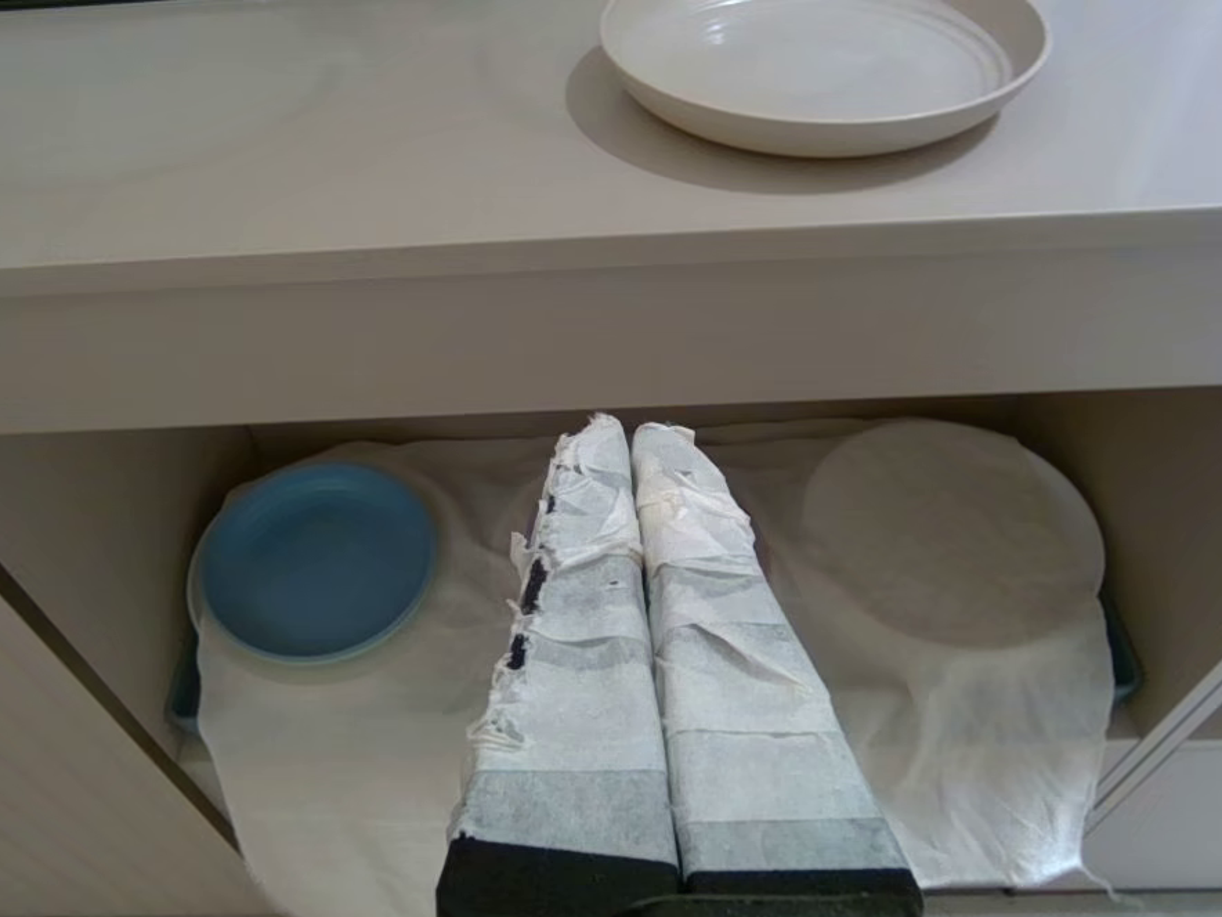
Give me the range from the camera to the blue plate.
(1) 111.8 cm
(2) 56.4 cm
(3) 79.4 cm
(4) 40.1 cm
3
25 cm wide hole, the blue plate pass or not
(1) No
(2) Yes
2
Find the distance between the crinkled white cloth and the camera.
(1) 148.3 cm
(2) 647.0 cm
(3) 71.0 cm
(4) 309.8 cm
3
